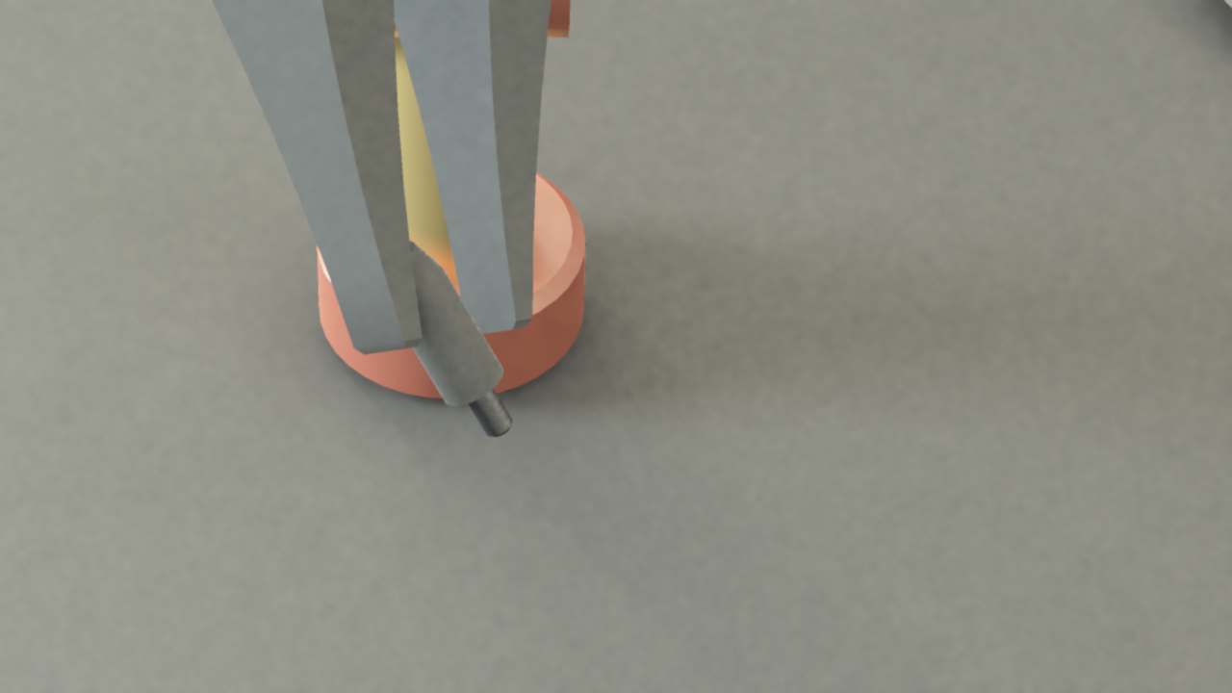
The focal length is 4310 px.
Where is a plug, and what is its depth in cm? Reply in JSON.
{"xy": [456, 347], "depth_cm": 77.9}
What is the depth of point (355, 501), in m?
1.262
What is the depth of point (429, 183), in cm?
125.2
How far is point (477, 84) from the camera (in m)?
0.791
